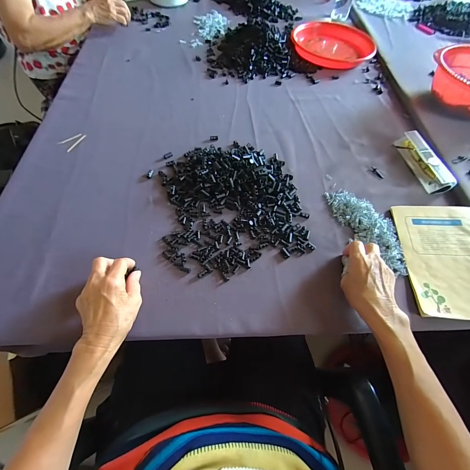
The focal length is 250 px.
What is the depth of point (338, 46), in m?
0.766
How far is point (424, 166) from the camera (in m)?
0.521
